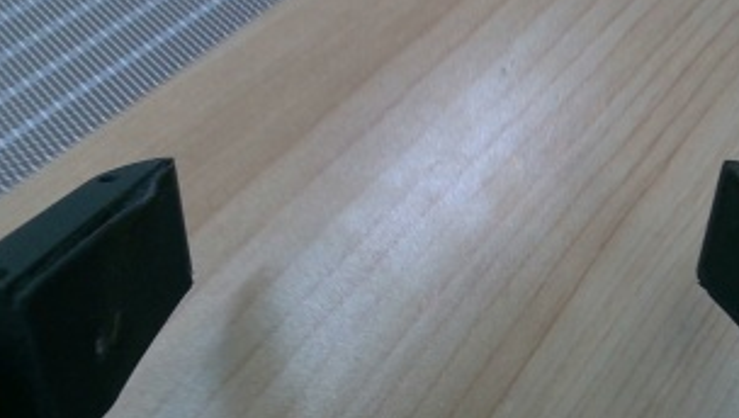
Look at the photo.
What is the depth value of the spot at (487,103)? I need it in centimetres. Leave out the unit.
13.9

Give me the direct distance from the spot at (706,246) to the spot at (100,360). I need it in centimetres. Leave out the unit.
9.1

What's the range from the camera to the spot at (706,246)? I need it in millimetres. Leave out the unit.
83

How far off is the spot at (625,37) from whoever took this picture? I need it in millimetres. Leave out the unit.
145

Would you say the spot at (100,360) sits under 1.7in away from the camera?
no

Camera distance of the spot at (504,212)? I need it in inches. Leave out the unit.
5.0

